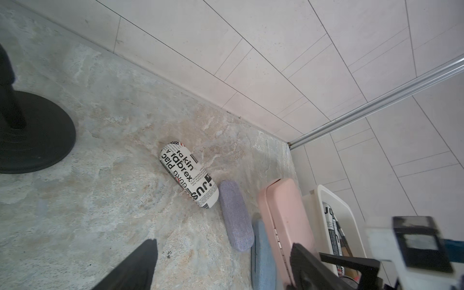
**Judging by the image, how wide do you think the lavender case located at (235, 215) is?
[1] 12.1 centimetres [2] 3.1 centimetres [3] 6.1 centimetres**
3

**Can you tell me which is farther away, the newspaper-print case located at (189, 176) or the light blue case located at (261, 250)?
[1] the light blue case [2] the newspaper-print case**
1

